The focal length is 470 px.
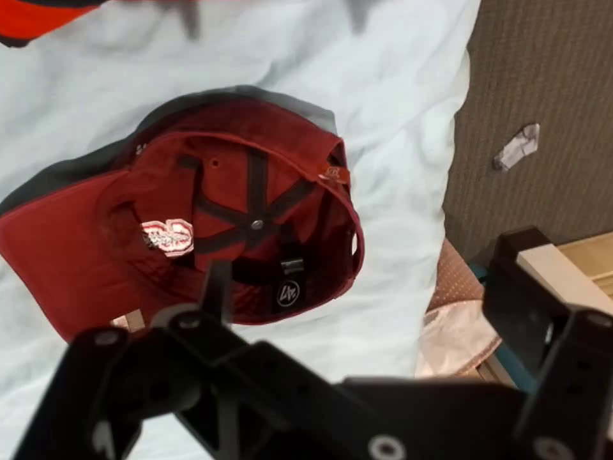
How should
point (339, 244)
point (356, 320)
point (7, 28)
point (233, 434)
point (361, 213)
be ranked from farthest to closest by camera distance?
point (356, 320)
point (361, 213)
point (339, 244)
point (7, 28)
point (233, 434)

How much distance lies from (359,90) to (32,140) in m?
0.218

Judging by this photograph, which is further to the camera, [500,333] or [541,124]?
[541,124]

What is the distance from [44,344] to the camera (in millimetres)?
407

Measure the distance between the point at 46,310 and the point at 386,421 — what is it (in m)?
0.361

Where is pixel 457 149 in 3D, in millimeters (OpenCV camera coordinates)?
(452, -242, 1450)

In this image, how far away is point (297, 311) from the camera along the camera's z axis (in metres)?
0.353

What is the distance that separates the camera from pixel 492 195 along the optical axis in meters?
1.593

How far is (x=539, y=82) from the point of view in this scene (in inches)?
54.41

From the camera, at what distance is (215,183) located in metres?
0.324

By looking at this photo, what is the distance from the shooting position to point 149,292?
0.372 m

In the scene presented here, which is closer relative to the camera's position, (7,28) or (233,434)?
(233,434)

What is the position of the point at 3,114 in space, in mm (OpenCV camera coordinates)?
(-182, -70, 269)

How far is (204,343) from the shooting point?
0.106 metres

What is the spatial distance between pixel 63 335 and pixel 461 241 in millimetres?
1503

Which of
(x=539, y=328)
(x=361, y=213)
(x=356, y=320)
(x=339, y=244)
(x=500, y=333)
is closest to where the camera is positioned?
(x=539, y=328)

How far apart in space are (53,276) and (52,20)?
0.229 m

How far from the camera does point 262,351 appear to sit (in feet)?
0.314

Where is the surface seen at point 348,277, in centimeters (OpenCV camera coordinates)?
(2.9, 3.4, 33.8)

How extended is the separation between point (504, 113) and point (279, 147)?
51.71 inches

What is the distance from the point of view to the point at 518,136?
147.9 centimetres

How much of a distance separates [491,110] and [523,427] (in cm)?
146.2

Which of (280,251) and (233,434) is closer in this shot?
(233,434)
